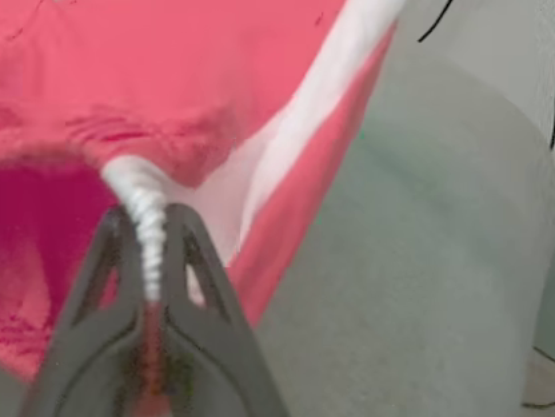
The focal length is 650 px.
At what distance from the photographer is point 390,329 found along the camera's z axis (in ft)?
0.894

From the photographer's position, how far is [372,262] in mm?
298

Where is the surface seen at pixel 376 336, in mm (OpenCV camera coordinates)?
(37, 49, 265)

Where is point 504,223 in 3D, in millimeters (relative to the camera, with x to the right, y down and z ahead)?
(124, 8, 395)

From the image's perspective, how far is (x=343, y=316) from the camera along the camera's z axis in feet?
0.859

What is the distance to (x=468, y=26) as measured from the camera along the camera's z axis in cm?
110.5

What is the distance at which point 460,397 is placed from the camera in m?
0.268

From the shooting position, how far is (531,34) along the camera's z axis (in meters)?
1.080

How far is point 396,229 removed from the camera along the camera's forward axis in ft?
1.082

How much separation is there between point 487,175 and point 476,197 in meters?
0.038

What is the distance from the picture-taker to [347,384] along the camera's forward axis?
23.8 centimetres

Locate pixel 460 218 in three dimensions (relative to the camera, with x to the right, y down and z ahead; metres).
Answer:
(0.095, 0.005, 0.372)

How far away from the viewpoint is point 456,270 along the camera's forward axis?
331 mm
